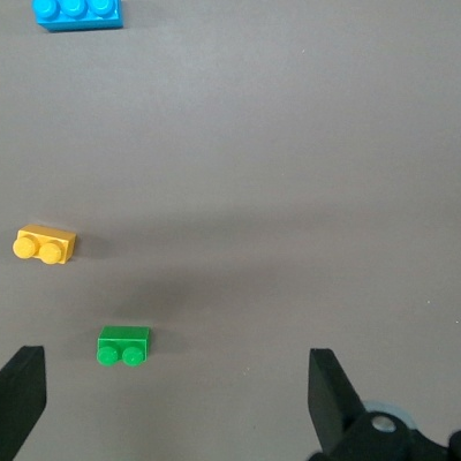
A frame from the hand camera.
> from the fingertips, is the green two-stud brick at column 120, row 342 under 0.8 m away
yes
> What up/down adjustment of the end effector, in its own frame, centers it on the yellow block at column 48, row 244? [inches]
1.5 in down
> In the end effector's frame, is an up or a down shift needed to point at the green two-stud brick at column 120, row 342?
down
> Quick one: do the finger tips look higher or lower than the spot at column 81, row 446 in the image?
higher
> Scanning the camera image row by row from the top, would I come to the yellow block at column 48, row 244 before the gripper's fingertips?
yes
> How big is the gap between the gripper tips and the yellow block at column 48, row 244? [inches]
approximately 16.3 in
